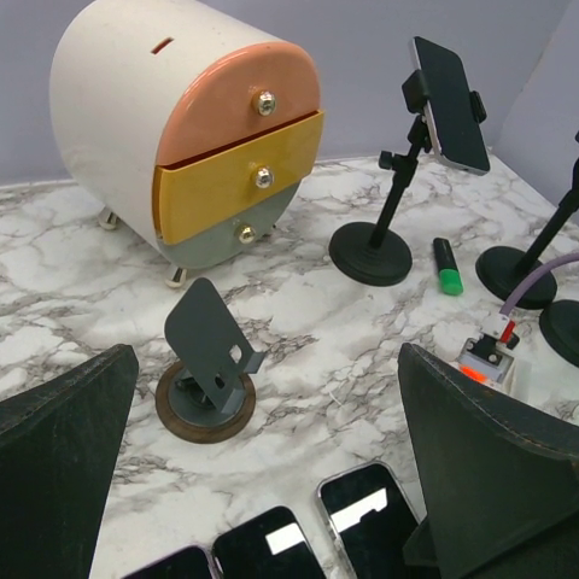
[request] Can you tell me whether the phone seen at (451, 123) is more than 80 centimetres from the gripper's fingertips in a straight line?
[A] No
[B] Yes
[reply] A
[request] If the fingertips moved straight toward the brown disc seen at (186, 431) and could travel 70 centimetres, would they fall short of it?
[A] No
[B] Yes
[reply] A
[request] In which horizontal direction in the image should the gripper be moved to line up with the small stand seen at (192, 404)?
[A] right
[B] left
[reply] B
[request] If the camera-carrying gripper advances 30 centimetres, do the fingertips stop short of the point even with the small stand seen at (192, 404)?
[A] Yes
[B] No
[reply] B
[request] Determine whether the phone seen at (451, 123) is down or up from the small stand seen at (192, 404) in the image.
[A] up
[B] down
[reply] A
